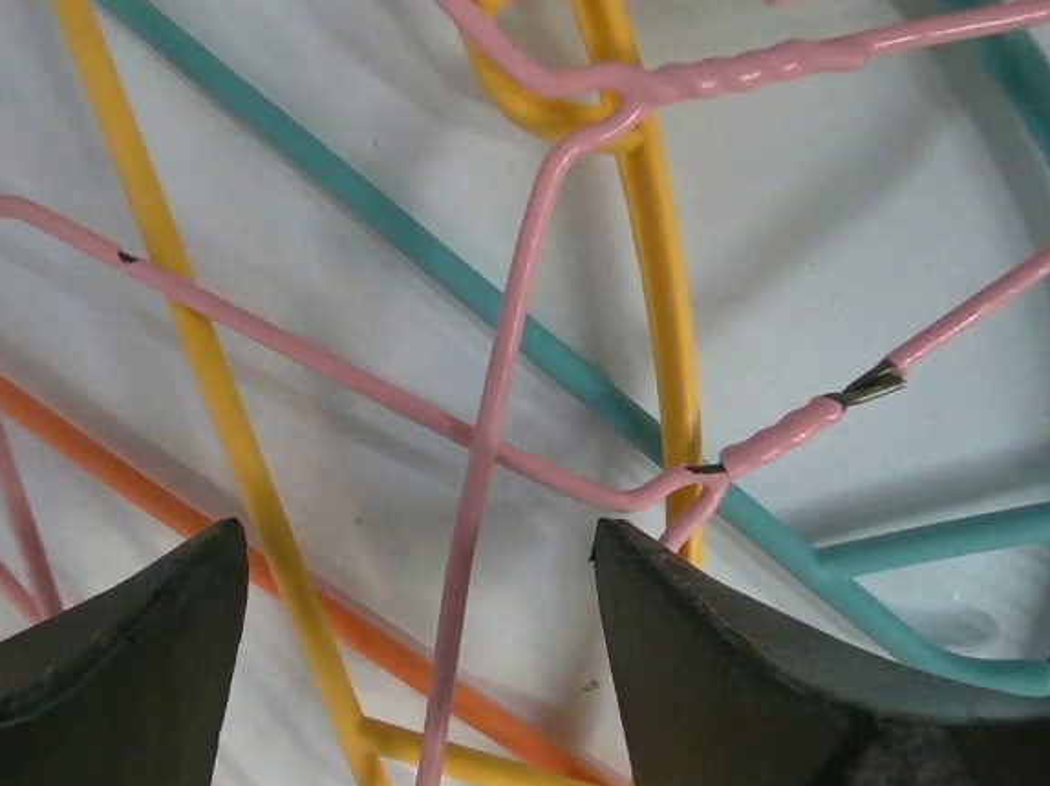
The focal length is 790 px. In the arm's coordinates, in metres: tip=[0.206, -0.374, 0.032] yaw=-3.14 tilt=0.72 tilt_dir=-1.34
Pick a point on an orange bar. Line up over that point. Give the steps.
Orange bar: at (15, 412)
Going straight down, the gripper lands at: (441, 504)
Offset right in the image ≈ -0.105 m
Offset up in the image ≈ 0.017 m
Image right, in the arm's axes = (cos(yaw), sin(yaw)) = (cos(-3.14), sin(-3.14)) = (-1.000, -0.002)
Image up, in the arm's axes = (-sin(yaw), cos(yaw)) = (0.002, -1.000)
Move = offset right × image right + offset up × image up = -0.105 × (-1.000, -0.002) + 0.017 × (0.002, -1.000) = (0.105, -0.017) m
New position = tip + move = (0.206, -0.374) + (0.105, -0.017) = (0.311, -0.391) m
Distance to move = √(0.105² + (-0.017)²) = 0.106 m
Already lined up (within 0.02 m)? 0.106 ≥ 0.02, so no
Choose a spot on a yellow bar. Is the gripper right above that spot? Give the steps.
Yellow bar: at (198, 364)
Going straight down, the gripper lands at: (441, 504)
Offset right in the image ≈ -0.053 m
Offset up in the image ≈ 0.030 m
Image right, in the arm's axes = (cos(yaw), sin(yaw)) = (cos(-3.14), sin(-3.14)) = (-1.000, -0.002)
Image up, in the arm's axes = (-sin(yaw), cos(yaw)) = (0.002, -1.000)
Move = offset right × image right + offset up × image up = -0.053 × (-1.000, -0.002) + 0.030 × (0.002, -1.000) = (0.053, -0.030) m
New position = tip + move = (0.206, -0.374) + (0.053, -0.030) = (0.259, -0.404) m
Distance to move = √(0.053² + (-0.030)²) = 0.061 m
Lined up (within 0.02 m)? 0.061 ≥ 0.02, so no
